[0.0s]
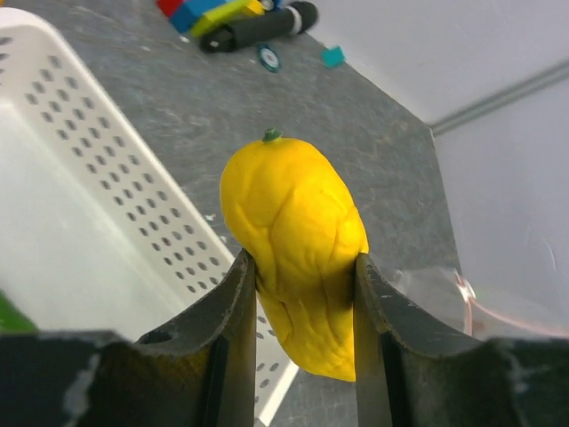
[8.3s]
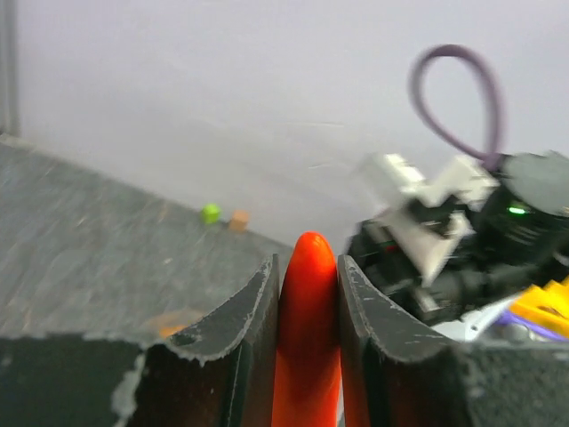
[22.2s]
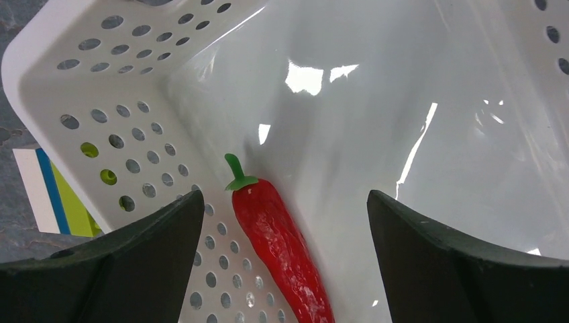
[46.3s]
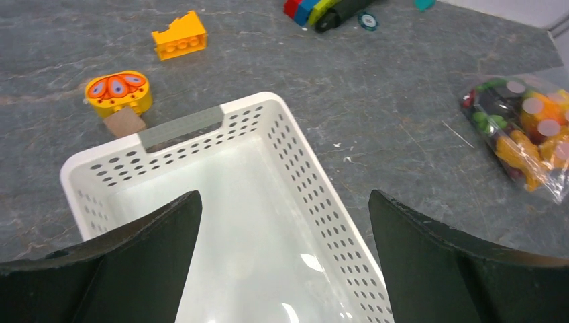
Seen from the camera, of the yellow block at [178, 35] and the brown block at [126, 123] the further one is the yellow block.
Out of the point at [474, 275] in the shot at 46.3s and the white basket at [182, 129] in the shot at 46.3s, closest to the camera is the point at [474, 275] in the shot at 46.3s.
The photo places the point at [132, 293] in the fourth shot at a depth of 8.3 centimetres.
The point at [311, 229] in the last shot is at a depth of 34.9 centimetres.
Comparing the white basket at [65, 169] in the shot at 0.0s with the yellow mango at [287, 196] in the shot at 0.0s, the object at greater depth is the white basket.
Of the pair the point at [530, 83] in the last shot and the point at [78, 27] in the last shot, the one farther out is the point at [530, 83] in the last shot.
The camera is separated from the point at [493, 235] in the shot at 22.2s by 17.3 centimetres.
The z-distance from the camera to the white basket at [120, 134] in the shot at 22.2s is 15.9 centimetres.
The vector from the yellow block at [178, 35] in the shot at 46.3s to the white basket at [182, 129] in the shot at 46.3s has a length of 16.0 centimetres.
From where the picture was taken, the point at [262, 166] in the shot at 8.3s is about 72.4 centimetres away.
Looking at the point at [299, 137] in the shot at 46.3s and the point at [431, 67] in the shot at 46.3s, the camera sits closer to the point at [299, 137] in the shot at 46.3s.
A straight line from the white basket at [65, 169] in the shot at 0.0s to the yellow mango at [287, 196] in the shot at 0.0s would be 24.3 centimetres long.
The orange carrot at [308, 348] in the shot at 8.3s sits 12.0 centimetres from the camera.
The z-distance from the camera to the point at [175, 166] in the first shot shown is 37.2 centimetres.
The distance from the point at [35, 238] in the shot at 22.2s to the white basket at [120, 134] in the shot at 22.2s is 16.3 centimetres.
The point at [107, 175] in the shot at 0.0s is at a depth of 28.9 centimetres.
